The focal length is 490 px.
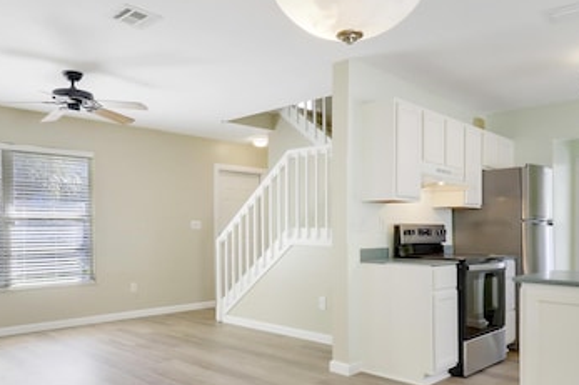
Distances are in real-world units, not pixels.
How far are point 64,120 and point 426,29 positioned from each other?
4423 mm

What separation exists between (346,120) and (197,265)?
3923mm

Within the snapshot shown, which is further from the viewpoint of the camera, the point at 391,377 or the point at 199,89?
the point at 199,89

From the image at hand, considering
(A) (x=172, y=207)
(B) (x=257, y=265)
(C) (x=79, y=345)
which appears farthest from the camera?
(A) (x=172, y=207)

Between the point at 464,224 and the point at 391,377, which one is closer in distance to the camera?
the point at 391,377

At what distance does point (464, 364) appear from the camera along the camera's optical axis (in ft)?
12.3

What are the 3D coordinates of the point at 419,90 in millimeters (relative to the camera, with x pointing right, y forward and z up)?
(1225, 4764, 930)

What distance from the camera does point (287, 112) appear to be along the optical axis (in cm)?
678

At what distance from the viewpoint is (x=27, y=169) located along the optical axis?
561 cm

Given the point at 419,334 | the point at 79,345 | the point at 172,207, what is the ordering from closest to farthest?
1. the point at 419,334
2. the point at 79,345
3. the point at 172,207

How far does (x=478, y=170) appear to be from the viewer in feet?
15.9

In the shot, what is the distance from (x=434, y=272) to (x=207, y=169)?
4.47m

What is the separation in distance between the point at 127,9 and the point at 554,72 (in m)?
3.47

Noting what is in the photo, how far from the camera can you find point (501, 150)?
17.4 ft

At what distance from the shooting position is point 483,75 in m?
4.41

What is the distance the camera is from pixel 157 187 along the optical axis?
6.74m

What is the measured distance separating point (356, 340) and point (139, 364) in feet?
6.20

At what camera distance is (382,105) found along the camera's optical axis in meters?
3.98

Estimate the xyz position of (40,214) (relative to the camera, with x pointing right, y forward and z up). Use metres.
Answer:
(-2.93, 5.67, -0.28)

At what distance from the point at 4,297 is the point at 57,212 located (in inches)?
45.0

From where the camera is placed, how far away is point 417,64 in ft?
13.6

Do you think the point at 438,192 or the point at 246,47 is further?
the point at 438,192

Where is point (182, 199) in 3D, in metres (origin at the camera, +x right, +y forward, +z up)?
(-1.54, 6.99, -0.13)
